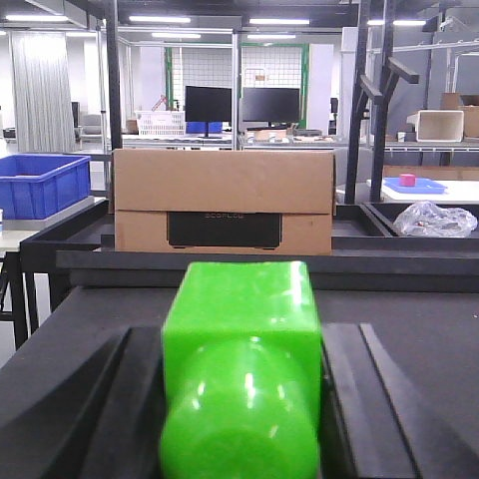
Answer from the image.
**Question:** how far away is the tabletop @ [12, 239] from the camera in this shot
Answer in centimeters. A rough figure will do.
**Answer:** ~146 cm

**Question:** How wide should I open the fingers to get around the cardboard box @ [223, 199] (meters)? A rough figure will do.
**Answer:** ~0.21 m

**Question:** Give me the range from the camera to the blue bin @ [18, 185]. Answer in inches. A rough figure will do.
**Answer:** ~60 in

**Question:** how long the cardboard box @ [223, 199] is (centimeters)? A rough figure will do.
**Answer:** ~44 cm

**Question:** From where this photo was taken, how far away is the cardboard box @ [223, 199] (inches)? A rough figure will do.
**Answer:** ~39 in

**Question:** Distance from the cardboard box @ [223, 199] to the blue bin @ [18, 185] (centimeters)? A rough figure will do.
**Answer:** ~82 cm

